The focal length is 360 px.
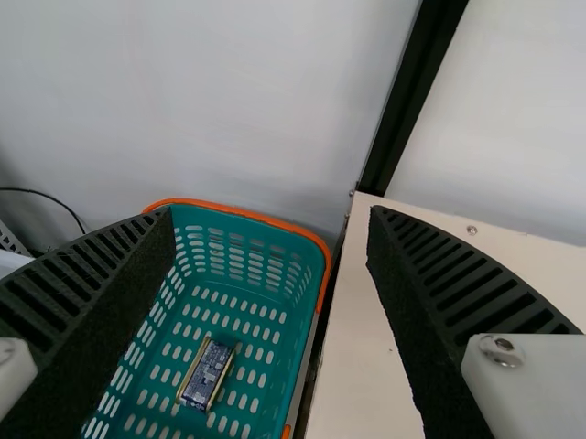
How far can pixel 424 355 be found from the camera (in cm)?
8.6

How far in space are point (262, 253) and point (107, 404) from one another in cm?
29.9

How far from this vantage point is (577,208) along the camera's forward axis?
503 millimetres

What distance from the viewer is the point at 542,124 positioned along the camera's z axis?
1.390 ft

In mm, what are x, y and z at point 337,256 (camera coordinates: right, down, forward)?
(60, 58, 484)

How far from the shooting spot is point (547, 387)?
0.06 metres

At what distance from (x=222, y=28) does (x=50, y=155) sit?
0.50m

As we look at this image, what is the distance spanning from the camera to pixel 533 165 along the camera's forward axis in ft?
1.54

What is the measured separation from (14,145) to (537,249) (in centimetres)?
94.3

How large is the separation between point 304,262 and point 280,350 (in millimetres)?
167

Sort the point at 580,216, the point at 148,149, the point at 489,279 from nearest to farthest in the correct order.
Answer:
the point at 489,279 < the point at 580,216 < the point at 148,149

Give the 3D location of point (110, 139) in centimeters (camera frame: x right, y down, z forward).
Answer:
(-32.4, -13.2, 63.0)

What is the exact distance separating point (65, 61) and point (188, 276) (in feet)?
1.27

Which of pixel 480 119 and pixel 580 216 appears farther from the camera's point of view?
pixel 580 216

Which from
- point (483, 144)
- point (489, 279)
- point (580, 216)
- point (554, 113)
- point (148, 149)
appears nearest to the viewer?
point (489, 279)

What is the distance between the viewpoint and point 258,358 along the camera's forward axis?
588 mm

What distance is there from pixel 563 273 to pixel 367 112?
0.33 meters

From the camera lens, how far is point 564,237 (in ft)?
1.78

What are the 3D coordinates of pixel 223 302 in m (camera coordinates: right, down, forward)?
(-0.124, 0.159, 0.641)

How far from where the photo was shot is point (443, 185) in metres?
0.53

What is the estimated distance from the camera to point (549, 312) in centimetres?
7.9

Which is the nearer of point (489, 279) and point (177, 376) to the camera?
point (489, 279)

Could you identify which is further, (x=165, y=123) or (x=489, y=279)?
(x=165, y=123)
